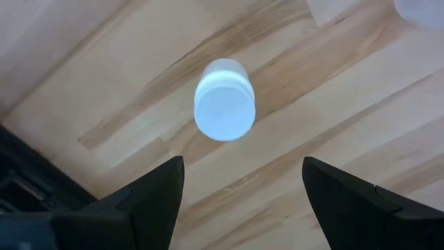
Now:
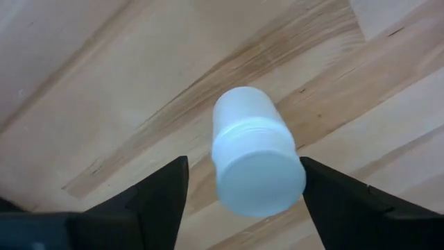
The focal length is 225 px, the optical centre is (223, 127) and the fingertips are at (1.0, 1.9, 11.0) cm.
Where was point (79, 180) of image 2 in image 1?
[92, 133]
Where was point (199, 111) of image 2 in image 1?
[190, 78]
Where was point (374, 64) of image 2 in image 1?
[325, 45]
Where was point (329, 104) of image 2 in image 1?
[292, 76]
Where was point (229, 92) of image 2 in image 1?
[214, 62]
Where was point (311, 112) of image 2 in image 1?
[278, 83]
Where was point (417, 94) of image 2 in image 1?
[361, 71]
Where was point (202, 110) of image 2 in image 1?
[192, 77]
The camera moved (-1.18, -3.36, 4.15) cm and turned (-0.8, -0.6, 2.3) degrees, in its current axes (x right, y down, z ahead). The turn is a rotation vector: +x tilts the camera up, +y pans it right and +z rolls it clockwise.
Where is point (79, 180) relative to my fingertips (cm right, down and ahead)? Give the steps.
Same point in image 1: (92, 133)
Lens distortion: small
With the camera's turn undone = (92, 133) rotated by (0.8, 0.6, -2.3) degrees = (95, 135)
Disparity in y = 135 - 180 = -45 px
Pixels from centre = 135 - 127 = 8 px
Depth = (focal length * move down - pixels from centre * move ahead) / disparity = (225 * (-3.36) - 8 * 4.15) / (-45) = (-756 - 33.2) / (-45) = -789.2 / (-45) = 17.5 cm
Right of the camera ~ -11.4 cm
Down from the camera ~ 4.2 cm
From the fingertips = (right, down, depth) - fingertips = (-11.4, 4.2, 17.5) - (1.0, 1.9, 11.0) = (-12.4, 2.3, 6.5) cm
Between the fingers? no
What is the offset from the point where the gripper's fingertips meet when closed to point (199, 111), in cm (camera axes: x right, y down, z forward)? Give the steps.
Same point in image 1: (190, 78)
Lens distortion: small
With the camera's turn undone = (190, 78) rotated by (0.8, 0.6, -2.3) degrees = (190, 76)
Disparity in y = 76 - 111 = -35 px
Pixels from centre = 76 - 127 = -51 px
Depth = (focal length * move down - pixels from centre * move ahead) / disparity = (225 * (-3.36) - (-51) * 4.15) / (-35) = (-756 - (-211.65)) / (-35) = -544.35 / (-35) = 15.6 cm
Right of the camera = (x - centre x) * depth / focal length = (199 - 223) * 15.6 / 225 = -1.7 cm
Down from the camera = (y - centre y) * depth / focal length = (111 - 127) * 15.6 / 225 = -1.1 cm
From the fingertips = (right, down, depth) - fingertips = (-1.7, -1.1, 15.6) - (1.0, 1.9, 11.0) = (-2.7, -3.0, 4.6) cm
Between the fingers? no
